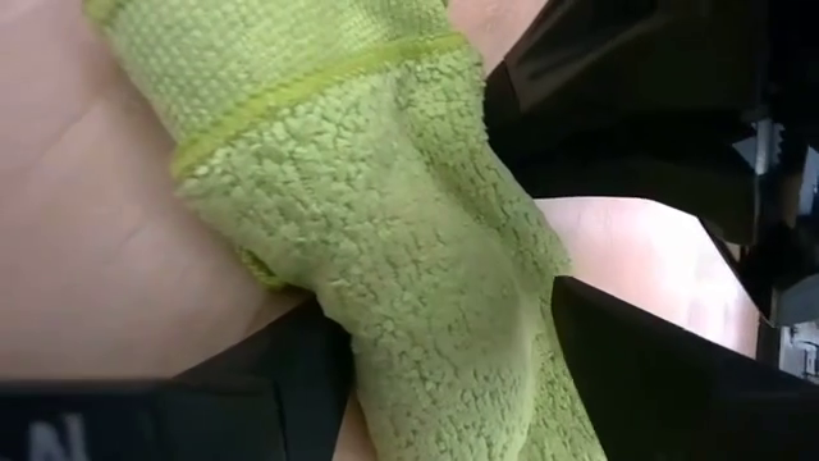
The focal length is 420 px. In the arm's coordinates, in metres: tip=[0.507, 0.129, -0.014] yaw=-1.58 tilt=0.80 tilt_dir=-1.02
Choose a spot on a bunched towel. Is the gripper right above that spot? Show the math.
Bunched towel: at (383, 192)
Where the gripper would land: (451, 302)
Offset right in the picture ≈ -0.030 m
Offset up in the picture ≈ 0.026 m
Picture right, in the arm's axes = (cos(yaw), sin(yaw)) = (cos(-1.58), sin(-1.58)) = (-0.009, -1.000)
Picture up, in the arm's axes = (-sin(yaw), cos(yaw)) = (1.000, -0.009)
Move = offset right * picture right + offset up * picture up = -0.030 * (-0.009, -1.000) + 0.026 * (1.000, -0.009) = (0.026, 0.030) m
New position = tip + move = (0.507, 0.129) + (0.026, 0.030) = (0.533, 0.159) m
Length of the move = sqrt(0.026^2 + 0.030^2) = 0.040 m
Lined up (within 0.02 m)? 0.040 >= 0.02, so no
